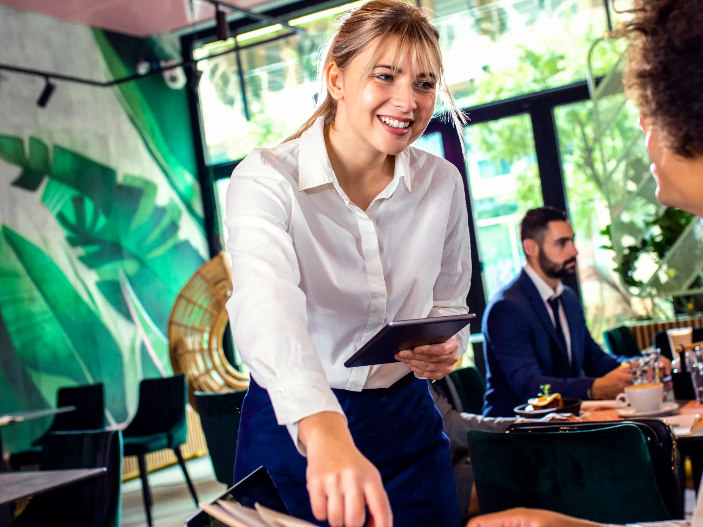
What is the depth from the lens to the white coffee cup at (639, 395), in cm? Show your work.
Edges: (615, 399), (663, 395)
Real span across the line of sight ≈ 15.2 cm
Span in pixels = √((663 − 615)² + (399 − 395)²) = 48 px
Focal length ≈ 850 px
Distance = focal length × real span ÷ span in pixels = 850 × 15.2 ÷ 48 = 269.2 cm
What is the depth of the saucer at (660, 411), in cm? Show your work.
Edges: (616, 414), (679, 407)
Real span across the line of sight ≈ 19.9 cm
Span in pixels = √((679 − 616)² + (414 − 407)²) = 63 px
Distance = focal length × real span ÷ span in pixels = 850 × 19.9 ÷ 63 = 268.5 cm
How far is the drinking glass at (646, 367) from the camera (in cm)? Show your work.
Edges: (630, 369), (662, 365)
Real span across the line of sight ≈ 11.3 cm
Span in pixels = √((662 − 630)² + (369 − 365)²) = 32 px
Distance = focal length × real span ÷ span in pixels = 850 × 11.3 ÷ 32 = 300.2 cm
